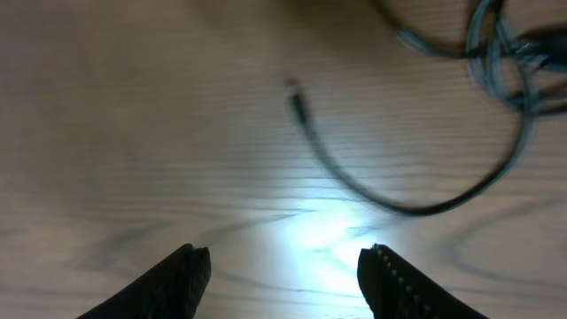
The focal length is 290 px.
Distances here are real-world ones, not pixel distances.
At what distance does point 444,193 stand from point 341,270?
0.10 m

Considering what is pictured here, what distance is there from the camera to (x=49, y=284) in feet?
0.90

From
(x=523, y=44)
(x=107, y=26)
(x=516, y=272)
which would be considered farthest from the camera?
(x=516, y=272)

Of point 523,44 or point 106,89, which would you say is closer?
point 523,44

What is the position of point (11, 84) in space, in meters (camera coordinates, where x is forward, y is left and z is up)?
(0.220, 0.211, 0.058)

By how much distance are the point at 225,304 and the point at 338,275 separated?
0.11m

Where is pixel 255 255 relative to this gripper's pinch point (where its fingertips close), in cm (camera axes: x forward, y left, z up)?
(14.7, 2.4, -4.7)

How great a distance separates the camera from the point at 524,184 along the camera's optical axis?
0.672 feet

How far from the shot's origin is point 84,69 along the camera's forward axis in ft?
0.69

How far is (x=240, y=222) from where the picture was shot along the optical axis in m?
0.23

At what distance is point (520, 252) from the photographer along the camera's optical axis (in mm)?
219

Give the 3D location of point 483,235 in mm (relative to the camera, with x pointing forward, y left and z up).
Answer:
(218, -151, -57)

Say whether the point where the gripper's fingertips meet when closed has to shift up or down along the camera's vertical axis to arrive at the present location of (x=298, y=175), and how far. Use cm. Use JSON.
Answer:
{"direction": "up", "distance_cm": 2.3}

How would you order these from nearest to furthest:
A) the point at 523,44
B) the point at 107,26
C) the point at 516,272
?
the point at 523,44, the point at 107,26, the point at 516,272

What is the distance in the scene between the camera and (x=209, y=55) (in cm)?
20.0

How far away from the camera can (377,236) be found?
8.94 inches

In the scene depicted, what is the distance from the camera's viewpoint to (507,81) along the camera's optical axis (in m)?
0.19

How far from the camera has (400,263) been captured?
0.08 metres

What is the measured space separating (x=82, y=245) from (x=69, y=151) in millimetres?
89

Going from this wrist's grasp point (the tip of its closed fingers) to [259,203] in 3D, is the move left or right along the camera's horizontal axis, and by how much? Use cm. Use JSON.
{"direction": "left", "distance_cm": 2.0}

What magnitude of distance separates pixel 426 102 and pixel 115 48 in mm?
223

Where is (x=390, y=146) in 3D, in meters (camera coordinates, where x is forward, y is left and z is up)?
(0.206, -0.075, 0.010)

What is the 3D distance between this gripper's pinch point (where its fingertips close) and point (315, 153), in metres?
0.13

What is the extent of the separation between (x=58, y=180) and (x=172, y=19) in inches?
6.55

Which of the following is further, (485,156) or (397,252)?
(397,252)

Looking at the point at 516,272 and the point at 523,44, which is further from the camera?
the point at 516,272

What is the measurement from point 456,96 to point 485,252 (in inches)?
4.96
